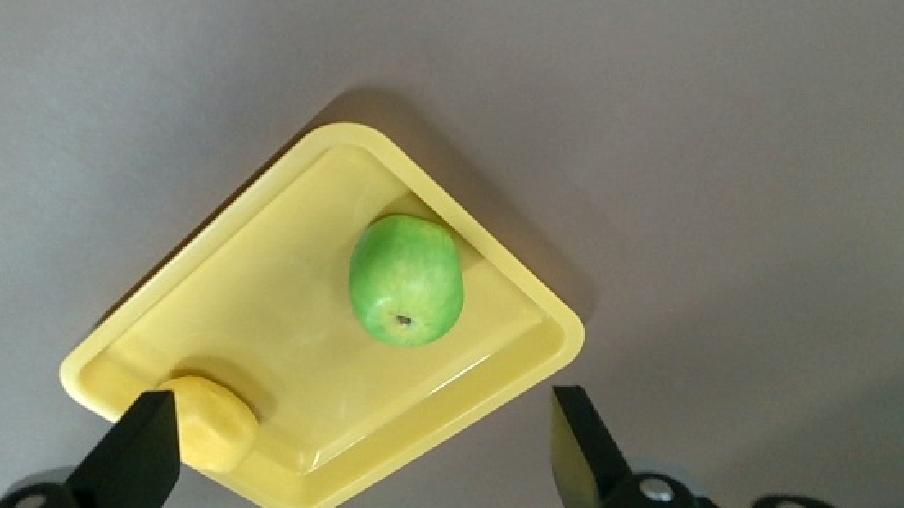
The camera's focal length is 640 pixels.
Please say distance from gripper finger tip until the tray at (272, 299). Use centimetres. 32.4 cm
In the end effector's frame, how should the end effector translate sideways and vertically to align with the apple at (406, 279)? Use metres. Right by 0.013 m; down by 0.033 m
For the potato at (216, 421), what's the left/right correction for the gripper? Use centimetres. Left by 13.5 cm
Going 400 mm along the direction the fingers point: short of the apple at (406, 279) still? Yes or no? No
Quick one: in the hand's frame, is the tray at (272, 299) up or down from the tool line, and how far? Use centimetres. Down by 7.2 cm
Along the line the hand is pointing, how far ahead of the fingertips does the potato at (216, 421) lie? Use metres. 0.313 m
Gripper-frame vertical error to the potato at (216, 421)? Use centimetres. Down by 17.5 cm
